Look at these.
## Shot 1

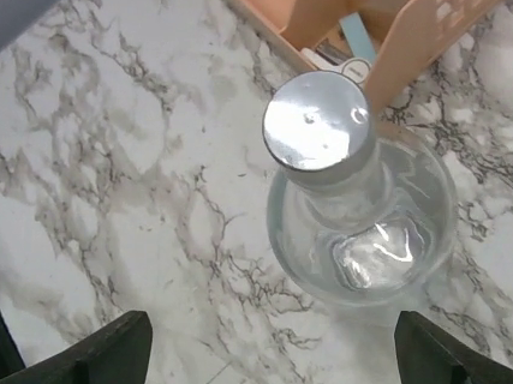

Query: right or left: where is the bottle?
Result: Right.
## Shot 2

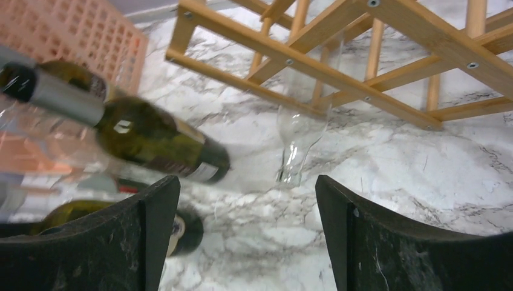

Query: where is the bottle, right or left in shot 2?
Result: Left.
